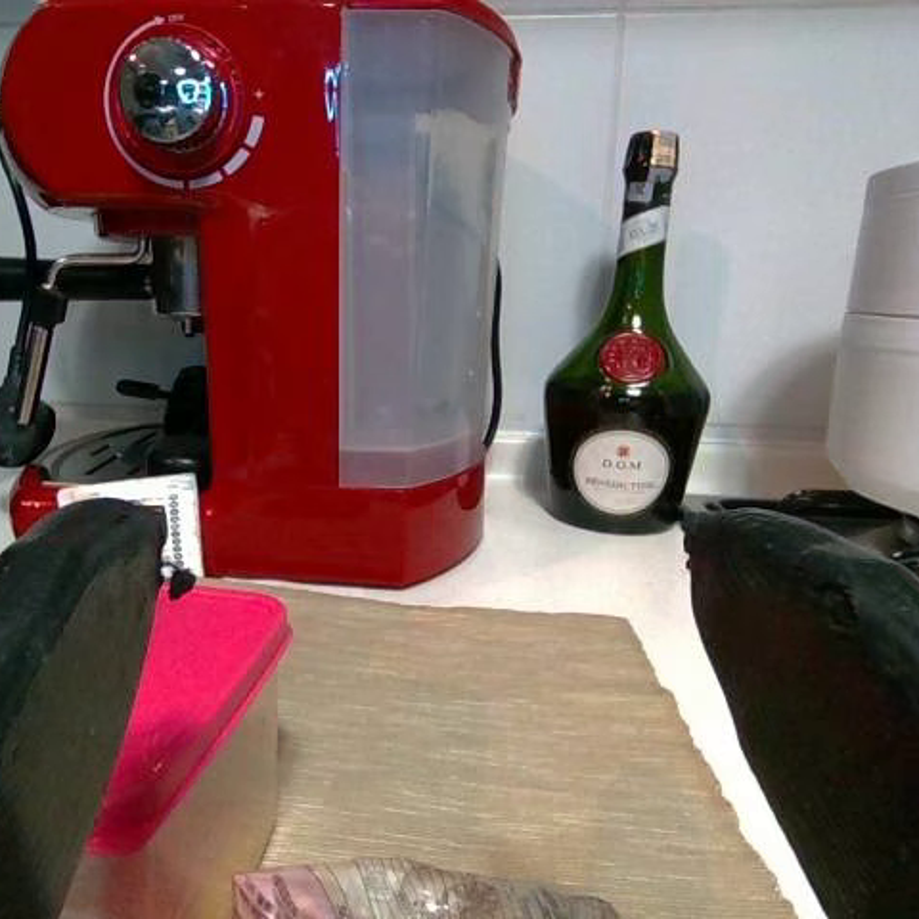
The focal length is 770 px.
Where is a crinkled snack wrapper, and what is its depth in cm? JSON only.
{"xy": [366, 889], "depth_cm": 15.2}
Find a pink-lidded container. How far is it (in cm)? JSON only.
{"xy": [188, 808], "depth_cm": 14.5}
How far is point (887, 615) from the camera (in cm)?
6.7
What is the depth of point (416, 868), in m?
0.159
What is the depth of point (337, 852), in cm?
20.4
